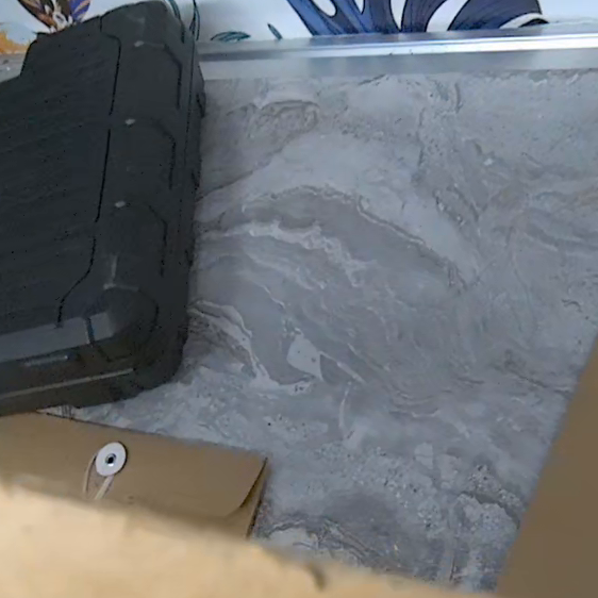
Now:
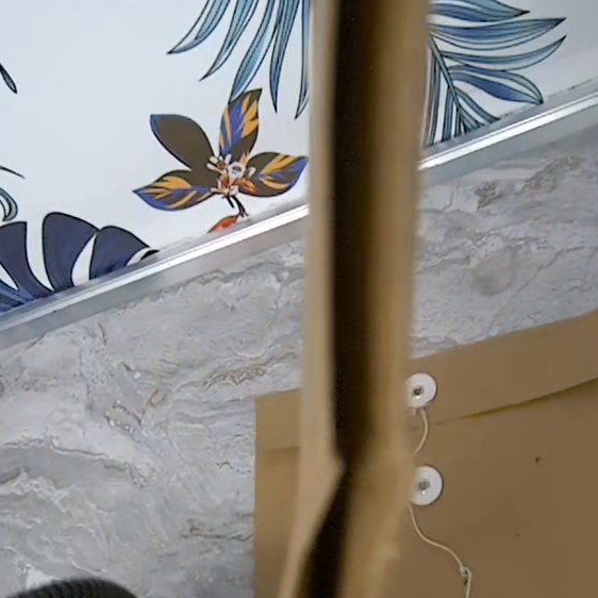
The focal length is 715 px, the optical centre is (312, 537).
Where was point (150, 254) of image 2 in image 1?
[536, 24]
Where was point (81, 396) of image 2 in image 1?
[410, 162]
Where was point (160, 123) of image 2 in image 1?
out of view
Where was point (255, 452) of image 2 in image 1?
out of view
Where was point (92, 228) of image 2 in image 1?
out of view
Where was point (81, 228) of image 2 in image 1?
out of view
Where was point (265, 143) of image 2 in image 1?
out of view
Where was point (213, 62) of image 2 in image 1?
out of view
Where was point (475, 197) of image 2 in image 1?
out of view
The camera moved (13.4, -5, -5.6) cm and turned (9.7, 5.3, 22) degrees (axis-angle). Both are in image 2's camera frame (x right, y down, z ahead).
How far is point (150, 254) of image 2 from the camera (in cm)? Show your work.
Same point in image 1: (536, 24)
Lens distortion: small, but non-square pixels can throw off triangulation
Depth by eye ≈ 64.1 cm
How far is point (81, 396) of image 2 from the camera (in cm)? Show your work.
Same point in image 1: (410, 162)
Lens distortion: small, but non-square pixels can throw off triangulation
Depth by eye ≈ 59.6 cm
